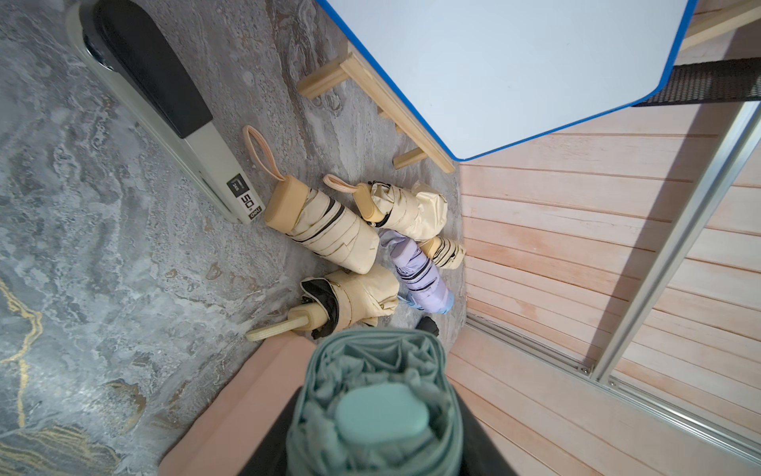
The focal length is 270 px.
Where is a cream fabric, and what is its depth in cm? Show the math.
Pixel: (329, 230)
Endpoints: (323, 257), (351, 211)
Size in the image = √((351 - 323)² + (257 - 211)²) = 54 px
Actual size ≈ 6.1 cm
Distance = focal length · actual size / size in the image = 270 · 6.1 / 54 = 30.5 cm
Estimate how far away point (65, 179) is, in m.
0.171
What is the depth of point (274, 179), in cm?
27.8
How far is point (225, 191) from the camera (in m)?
0.206
